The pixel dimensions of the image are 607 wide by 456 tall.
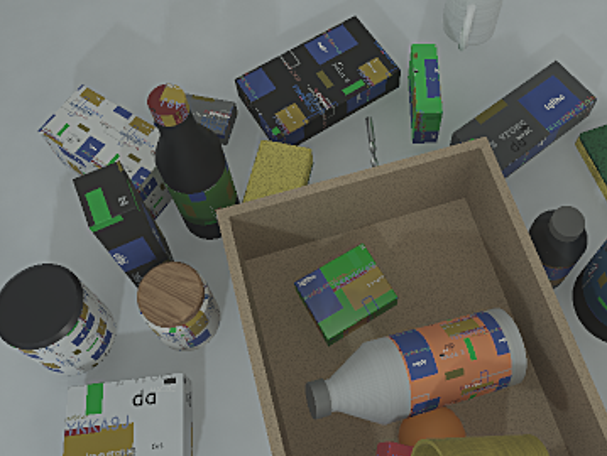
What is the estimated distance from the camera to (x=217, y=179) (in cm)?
71.3

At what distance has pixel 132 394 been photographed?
72.3 cm

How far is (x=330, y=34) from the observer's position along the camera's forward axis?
0.864 meters

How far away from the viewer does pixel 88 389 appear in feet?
2.387

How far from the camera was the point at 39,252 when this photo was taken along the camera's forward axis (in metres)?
0.827

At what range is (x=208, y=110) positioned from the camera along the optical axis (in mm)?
849

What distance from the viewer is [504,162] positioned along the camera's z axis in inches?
31.08

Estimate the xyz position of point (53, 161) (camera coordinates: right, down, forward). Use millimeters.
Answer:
(-270, -75, 865)

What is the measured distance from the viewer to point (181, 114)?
2.031 feet

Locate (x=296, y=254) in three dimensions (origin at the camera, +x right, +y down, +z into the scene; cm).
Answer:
(-0.6, 2.5, 80.5)

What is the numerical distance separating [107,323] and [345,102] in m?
0.326

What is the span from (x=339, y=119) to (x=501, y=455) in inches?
16.07

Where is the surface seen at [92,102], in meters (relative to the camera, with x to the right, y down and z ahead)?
(-0.215, -0.130, 0.798)

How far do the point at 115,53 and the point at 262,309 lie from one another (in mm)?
363

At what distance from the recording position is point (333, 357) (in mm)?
764
